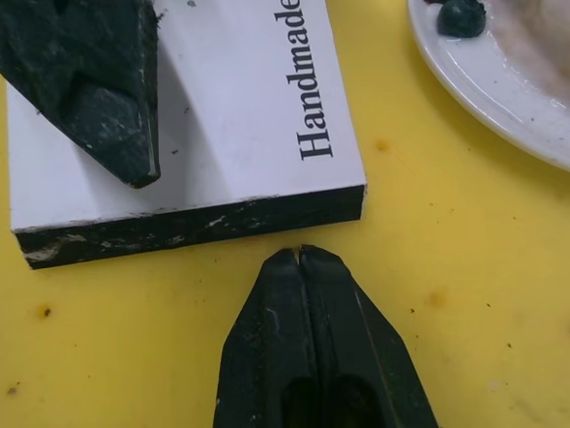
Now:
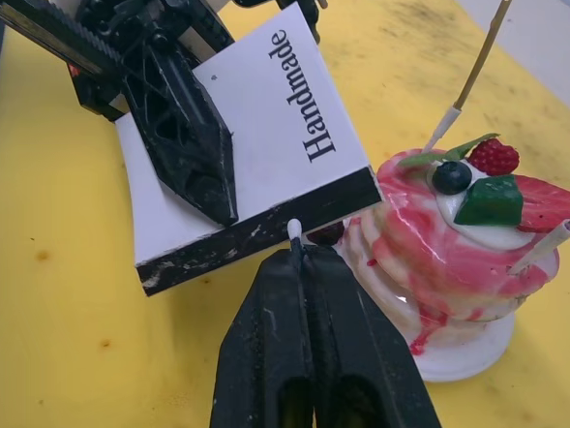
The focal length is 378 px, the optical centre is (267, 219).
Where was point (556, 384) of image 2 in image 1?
out of view
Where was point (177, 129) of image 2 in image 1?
moved
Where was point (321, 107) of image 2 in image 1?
moved
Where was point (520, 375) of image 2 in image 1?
out of view
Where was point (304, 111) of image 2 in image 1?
moved
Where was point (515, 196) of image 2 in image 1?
out of view
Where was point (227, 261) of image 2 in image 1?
moved
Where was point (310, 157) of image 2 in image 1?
moved
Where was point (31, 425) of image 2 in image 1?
[25, 294]
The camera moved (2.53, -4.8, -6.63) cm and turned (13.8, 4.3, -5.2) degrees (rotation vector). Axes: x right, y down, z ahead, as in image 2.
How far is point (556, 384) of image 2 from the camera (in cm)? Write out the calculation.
Same point in image 1: out of view, so can't triangulate
Estimated depth: about 19.2 cm
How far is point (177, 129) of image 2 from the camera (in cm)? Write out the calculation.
Same point in image 1: it moved, so can't triangulate
Estimated depth: about 12.8 cm
